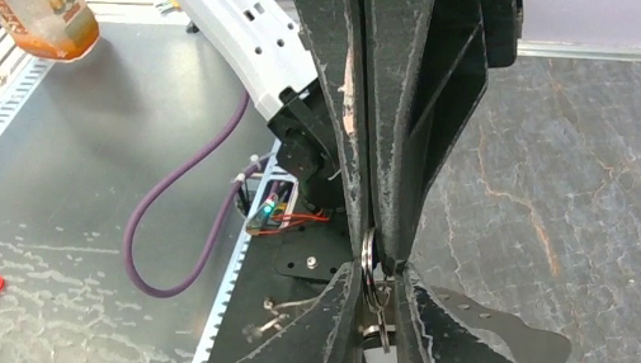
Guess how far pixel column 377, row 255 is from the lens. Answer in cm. 15
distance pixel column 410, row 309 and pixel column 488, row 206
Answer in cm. 43
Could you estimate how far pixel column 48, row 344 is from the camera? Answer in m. 0.50
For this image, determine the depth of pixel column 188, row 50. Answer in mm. 736
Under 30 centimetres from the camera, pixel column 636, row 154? no
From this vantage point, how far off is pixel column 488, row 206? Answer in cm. 51
